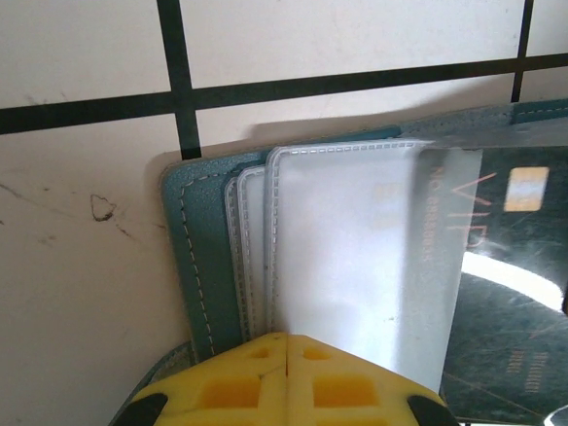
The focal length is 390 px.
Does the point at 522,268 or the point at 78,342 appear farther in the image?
the point at 522,268

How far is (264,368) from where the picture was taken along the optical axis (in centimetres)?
7.3

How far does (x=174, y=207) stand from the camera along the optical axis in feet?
0.245

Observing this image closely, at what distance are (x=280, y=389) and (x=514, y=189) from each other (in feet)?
0.237

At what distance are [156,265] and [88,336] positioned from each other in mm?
19

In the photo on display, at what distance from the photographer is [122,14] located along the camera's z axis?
0.208 feet

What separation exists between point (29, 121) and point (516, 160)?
3.97 inches

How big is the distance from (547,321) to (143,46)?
122 mm

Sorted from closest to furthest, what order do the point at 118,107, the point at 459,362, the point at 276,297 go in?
the point at 118,107 → the point at 276,297 → the point at 459,362

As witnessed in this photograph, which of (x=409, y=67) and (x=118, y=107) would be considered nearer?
(x=118, y=107)

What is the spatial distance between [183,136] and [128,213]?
0.018 meters

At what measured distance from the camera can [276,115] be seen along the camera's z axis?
82 millimetres

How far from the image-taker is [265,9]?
0.074m

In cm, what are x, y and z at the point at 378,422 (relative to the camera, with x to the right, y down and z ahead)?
(1.5, 3.2, 5.9)

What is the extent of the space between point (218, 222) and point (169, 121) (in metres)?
0.022

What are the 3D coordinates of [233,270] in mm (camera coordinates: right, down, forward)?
(-11, 12, 83)

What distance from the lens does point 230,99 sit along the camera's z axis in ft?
0.250

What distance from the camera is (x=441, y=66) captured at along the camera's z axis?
0.099 m

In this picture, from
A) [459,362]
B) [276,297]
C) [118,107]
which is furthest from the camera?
[459,362]

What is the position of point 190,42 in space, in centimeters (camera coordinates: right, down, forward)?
(-1.7, -3.1, 7.0)

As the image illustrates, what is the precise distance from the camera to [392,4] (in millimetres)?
87

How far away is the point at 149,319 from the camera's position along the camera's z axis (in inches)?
3.22
